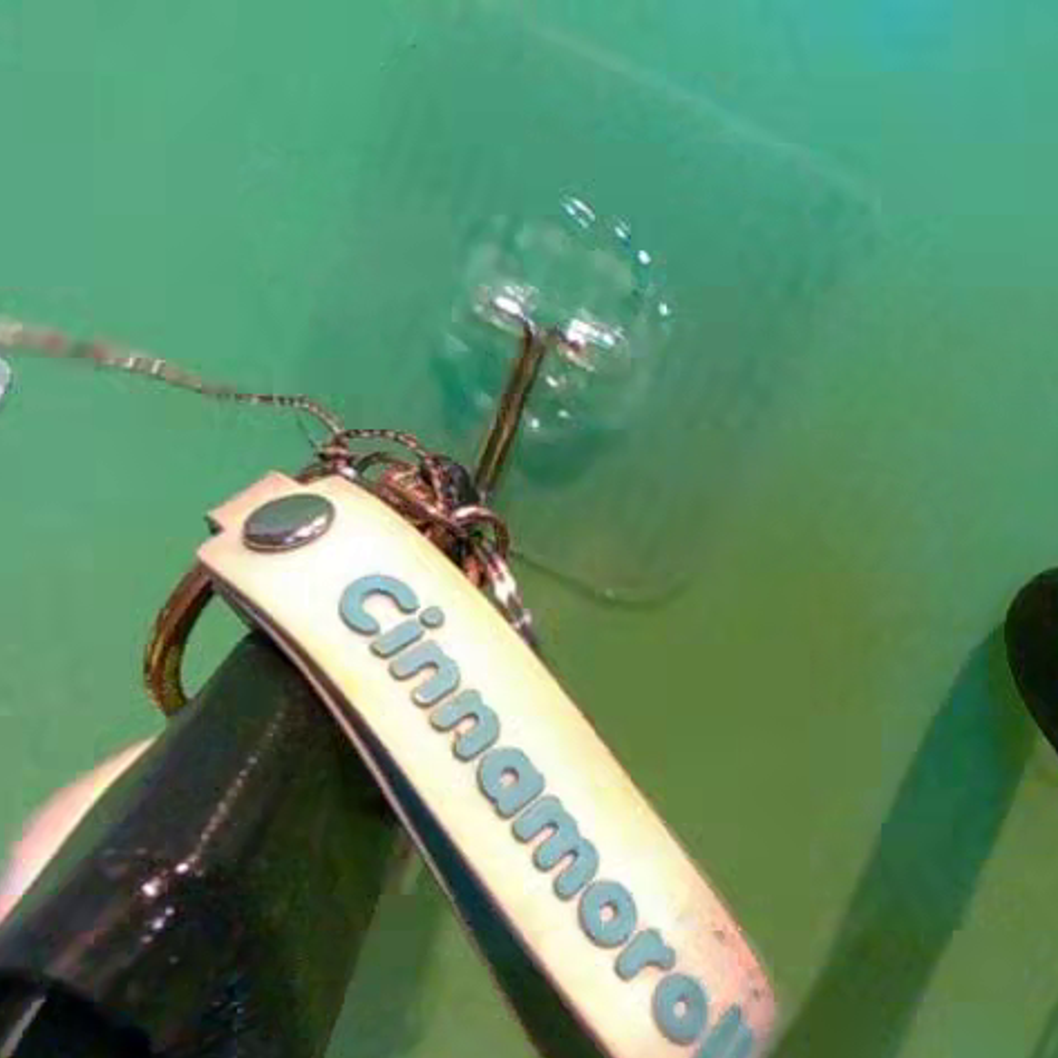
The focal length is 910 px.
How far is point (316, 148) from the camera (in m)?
0.101
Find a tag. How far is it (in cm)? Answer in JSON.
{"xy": [490, 766], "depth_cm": 7.1}
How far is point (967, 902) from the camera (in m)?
0.117
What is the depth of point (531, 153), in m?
0.099
